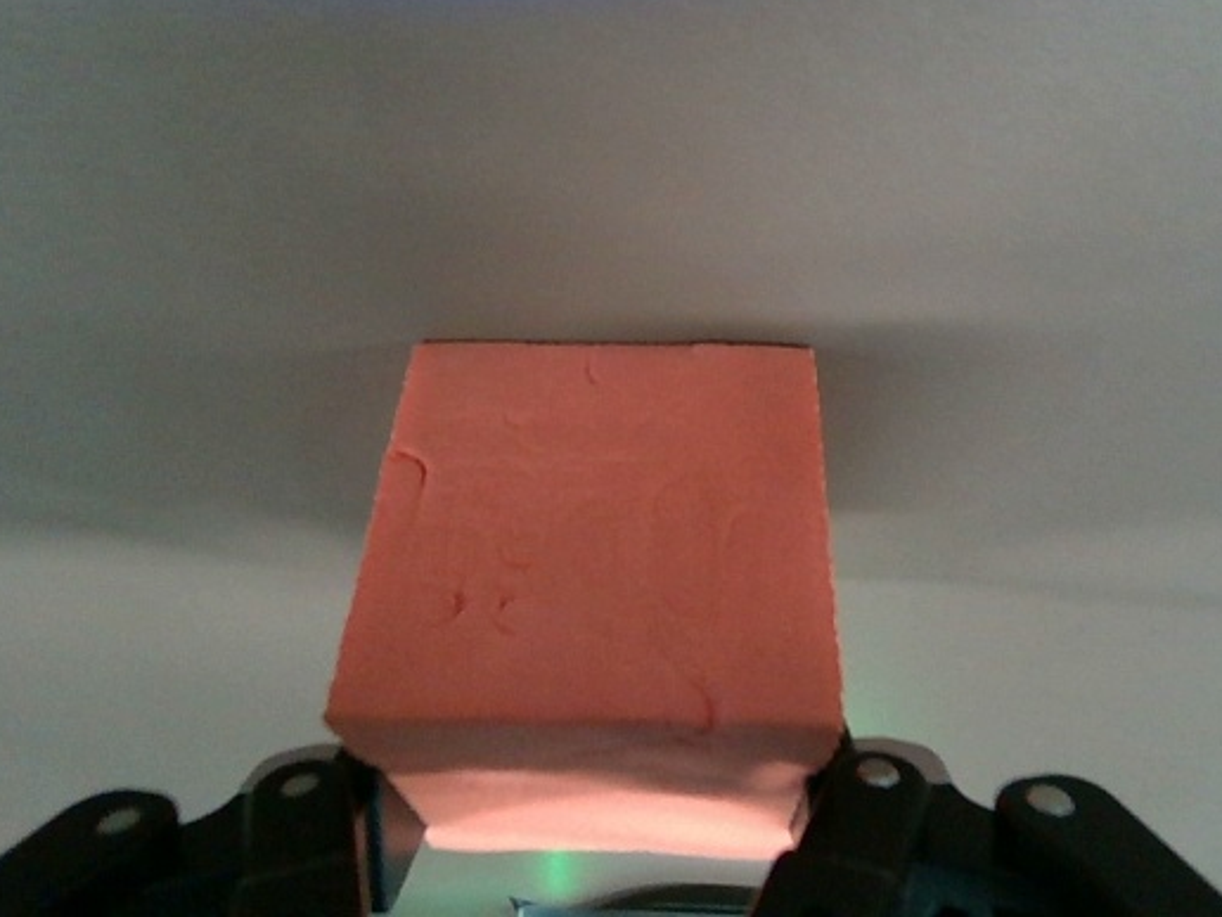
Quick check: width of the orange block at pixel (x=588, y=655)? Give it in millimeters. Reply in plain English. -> The orange block at pixel (x=588, y=655) is approximately 59 millimeters in width.
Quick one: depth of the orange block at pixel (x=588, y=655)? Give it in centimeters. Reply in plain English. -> The range from the camera to the orange block at pixel (x=588, y=655) is 10.8 centimeters.
